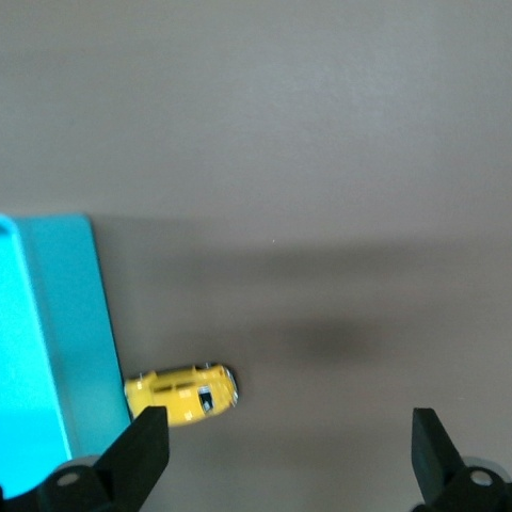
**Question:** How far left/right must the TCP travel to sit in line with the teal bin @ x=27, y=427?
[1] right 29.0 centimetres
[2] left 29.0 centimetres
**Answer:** 2

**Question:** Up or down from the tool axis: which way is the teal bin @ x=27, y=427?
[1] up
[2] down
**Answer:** 2

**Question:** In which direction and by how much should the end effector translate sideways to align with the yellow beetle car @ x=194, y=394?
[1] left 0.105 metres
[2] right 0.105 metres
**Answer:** 1

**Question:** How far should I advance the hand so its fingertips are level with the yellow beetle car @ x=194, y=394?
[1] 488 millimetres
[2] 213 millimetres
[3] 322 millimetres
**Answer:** 2

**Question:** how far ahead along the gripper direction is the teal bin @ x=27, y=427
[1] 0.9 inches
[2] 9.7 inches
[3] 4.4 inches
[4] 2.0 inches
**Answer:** 2

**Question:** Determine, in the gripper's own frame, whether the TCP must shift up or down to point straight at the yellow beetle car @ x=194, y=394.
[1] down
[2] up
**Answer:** 1

